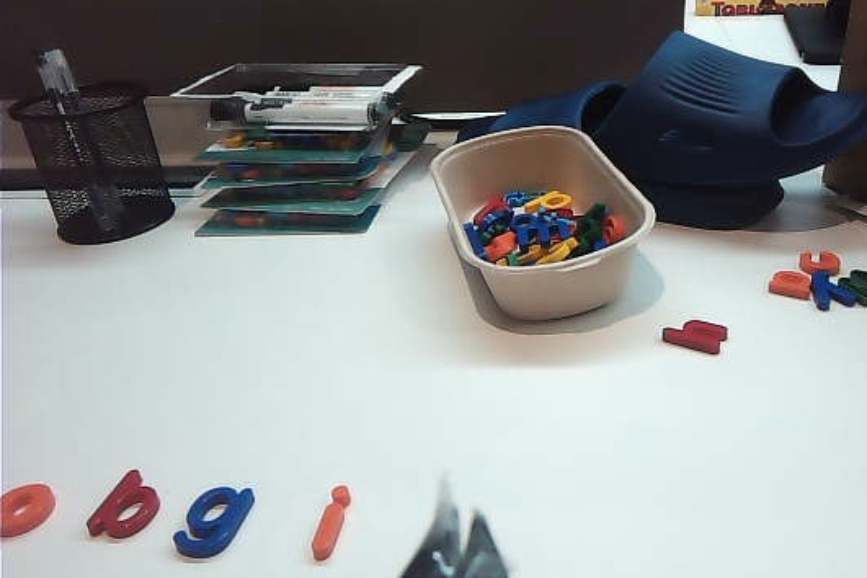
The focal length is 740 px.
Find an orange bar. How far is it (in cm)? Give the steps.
Location: (329, 524)
Endpoints: (316, 561), (346, 485)
Apparent size = sqrt((346 - 316)^2 + (561 - 485)^2) = 82 px
Actual size ≈ 3.3 cm
Distance from the camera = focal length * actual size / apparent size = 740 * 3.3 / 82 = 29.8 cm
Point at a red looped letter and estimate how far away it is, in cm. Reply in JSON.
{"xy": [121, 503], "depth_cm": 31.5}
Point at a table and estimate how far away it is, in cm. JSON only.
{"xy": [688, 506], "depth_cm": 30.3}
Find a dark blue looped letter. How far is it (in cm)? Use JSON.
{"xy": [211, 521], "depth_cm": 30.2}
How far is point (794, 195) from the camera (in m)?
0.567
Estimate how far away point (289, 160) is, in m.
0.572
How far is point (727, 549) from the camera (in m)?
0.284
